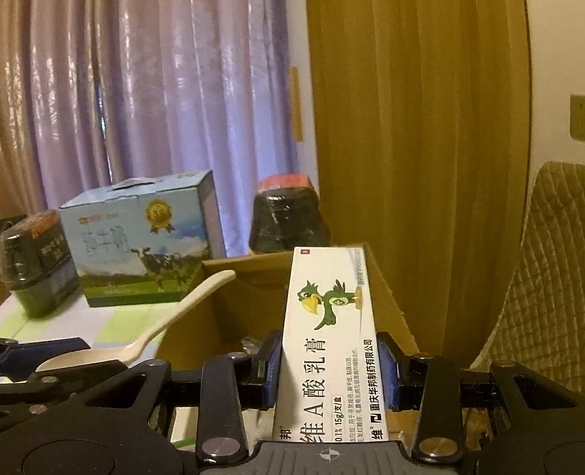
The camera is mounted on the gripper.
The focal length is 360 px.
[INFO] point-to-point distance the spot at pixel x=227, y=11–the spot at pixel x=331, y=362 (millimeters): 1533
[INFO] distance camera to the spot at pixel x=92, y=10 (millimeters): 1212
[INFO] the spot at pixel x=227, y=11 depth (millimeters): 1285
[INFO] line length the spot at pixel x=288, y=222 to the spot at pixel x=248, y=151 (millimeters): 1004
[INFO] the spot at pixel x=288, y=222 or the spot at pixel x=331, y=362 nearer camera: spot at pixel x=331, y=362
